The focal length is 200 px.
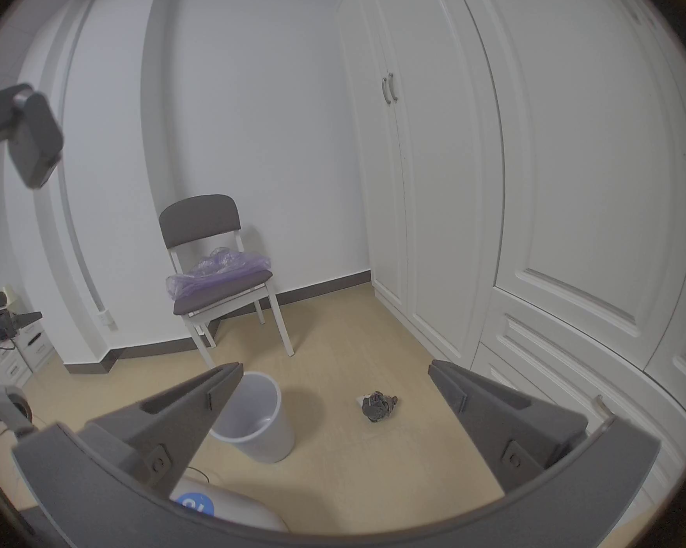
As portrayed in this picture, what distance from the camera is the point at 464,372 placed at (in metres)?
0.08

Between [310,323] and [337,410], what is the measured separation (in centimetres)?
56.8

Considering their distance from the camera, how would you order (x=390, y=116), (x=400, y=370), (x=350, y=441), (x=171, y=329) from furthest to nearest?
(x=171, y=329) > (x=400, y=370) > (x=390, y=116) > (x=350, y=441)

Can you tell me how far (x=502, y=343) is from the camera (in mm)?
433

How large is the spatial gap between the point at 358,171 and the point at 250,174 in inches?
26.37

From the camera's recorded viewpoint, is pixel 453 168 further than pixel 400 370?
No

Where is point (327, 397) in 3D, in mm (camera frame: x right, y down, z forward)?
(-56, 473, 704)

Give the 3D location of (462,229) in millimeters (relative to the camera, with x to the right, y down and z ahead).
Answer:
(330, -119, 503)

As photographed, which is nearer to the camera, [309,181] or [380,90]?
[380,90]

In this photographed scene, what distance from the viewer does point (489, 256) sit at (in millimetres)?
436

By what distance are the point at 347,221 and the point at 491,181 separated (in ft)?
3.29

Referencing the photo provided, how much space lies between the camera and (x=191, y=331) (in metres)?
0.60

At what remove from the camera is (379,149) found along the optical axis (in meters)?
0.77

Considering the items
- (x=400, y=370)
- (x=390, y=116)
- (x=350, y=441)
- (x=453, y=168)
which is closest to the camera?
(x=453, y=168)

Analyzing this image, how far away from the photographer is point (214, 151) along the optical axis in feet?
2.96

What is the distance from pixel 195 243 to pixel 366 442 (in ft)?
4.33

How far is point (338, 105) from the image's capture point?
101.4 cm

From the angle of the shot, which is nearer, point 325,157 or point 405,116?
point 405,116

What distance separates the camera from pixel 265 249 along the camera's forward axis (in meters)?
1.21

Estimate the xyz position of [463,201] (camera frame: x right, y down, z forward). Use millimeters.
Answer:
(320, -188, 468)

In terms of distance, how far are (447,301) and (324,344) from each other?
0.62 metres

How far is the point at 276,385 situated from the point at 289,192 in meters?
1.02

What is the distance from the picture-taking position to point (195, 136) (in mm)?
829
